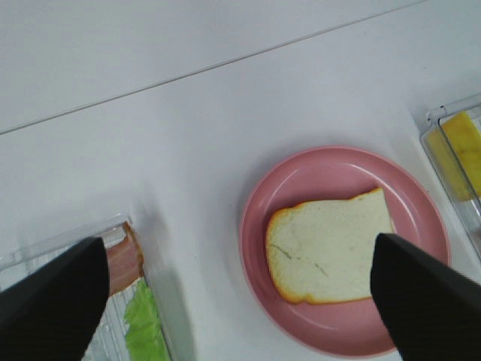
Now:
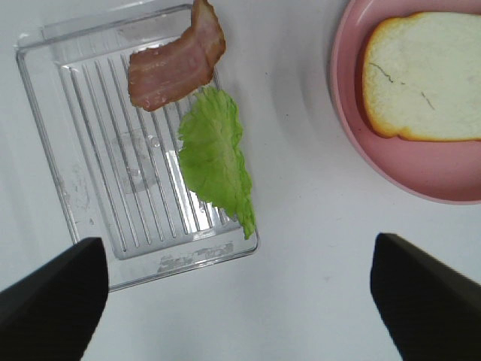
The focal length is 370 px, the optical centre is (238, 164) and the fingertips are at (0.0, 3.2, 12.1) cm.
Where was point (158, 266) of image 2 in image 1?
out of view
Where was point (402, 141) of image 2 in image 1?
[309, 305]
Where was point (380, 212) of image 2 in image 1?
out of view
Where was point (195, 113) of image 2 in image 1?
[137, 300]
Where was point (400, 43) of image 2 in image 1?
[291, 227]
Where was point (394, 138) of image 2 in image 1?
[302, 304]
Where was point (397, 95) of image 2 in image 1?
[296, 267]
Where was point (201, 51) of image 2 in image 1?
[132, 257]
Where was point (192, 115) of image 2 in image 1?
[134, 301]
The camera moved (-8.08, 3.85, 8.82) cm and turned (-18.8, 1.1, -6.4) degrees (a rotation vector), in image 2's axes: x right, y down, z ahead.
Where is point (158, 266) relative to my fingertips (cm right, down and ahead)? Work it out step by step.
Same point in image 1: out of view, so can't triangulate
Estimated depth ≈ 32.7 cm
Right of the camera = (x − centre x) × depth ÷ focal length = (158 − 238) × 32.7 ÷ 370 = -7.1 cm
Down from the camera = (y − centre y) × depth ÷ focal length = (266 − 164) × 32.7 ÷ 370 = 9.0 cm
From the fingertips = (right, down, depth) − fingertips = (-7.1, 9.0, 32.7) − (0.0, 3.2, 12.1) = (-7.1, 5.8, 20.6) cm
Between the fingers? no
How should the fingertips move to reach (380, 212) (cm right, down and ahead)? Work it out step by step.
Same point in image 1: out of view, so can't triangulate
Estimated depth ≈ 32.9 cm
Right of the camera = (x − centre x) × depth ÷ focal length = (380 − 238) × 32.9 ÷ 370 = 12.6 cm
Down from the camera = (y − centre y) × depth ÷ focal length = (212 − 164) × 32.9 ÷ 370 = 4.3 cm
From the fingertips = (right, down, depth) − fingertips = (12.6, 4.3, 32.9) − (0.0, 3.2, 12.1) = (12.6, 1.1, 20.8) cm
Between the fingers? no
